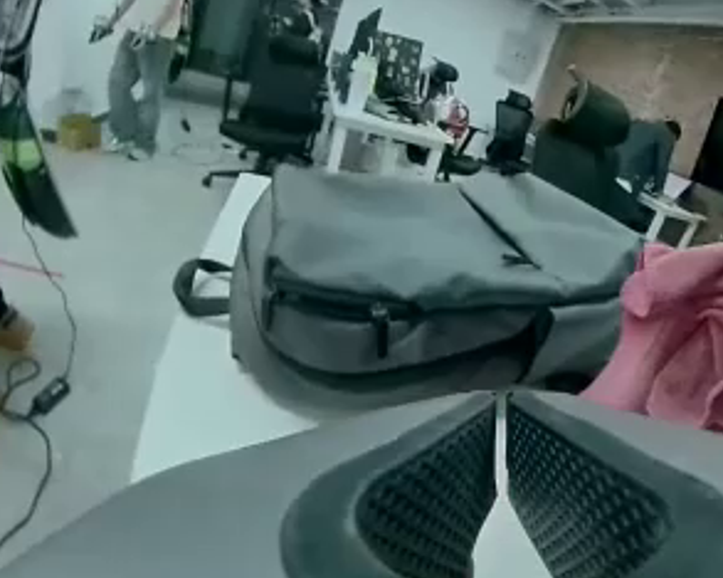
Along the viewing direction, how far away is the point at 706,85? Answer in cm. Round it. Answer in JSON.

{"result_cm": 202}

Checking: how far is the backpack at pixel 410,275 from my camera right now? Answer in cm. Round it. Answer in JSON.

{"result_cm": 30}

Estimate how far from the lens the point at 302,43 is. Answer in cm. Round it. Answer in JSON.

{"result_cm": 240}

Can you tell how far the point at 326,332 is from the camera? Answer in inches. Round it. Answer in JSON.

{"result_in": 11}

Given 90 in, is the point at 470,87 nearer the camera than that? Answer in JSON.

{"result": false}

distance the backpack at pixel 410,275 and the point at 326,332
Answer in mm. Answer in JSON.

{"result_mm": 79}

